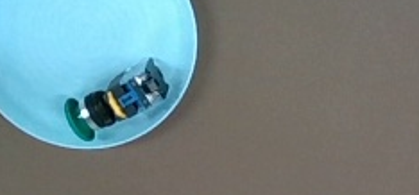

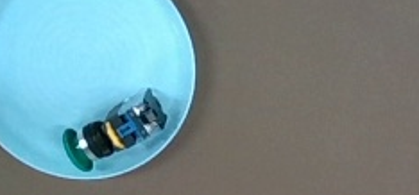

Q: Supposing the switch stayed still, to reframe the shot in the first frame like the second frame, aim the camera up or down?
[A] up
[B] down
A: A
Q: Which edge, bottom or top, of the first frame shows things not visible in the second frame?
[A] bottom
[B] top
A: A
